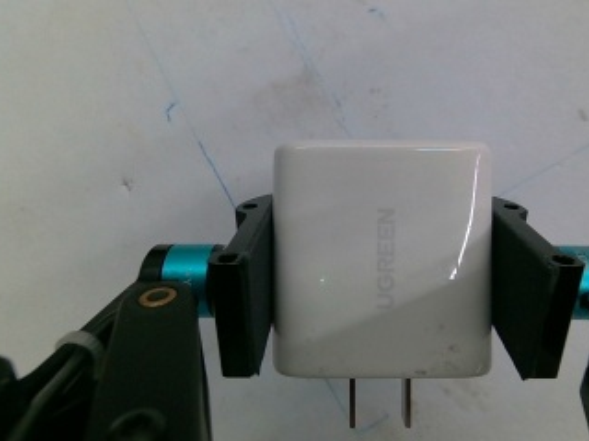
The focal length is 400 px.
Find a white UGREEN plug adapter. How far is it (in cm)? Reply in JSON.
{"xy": [381, 204], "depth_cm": 9.1}
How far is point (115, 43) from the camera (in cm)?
16.4
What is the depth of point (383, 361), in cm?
9.0
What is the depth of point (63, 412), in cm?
6.1
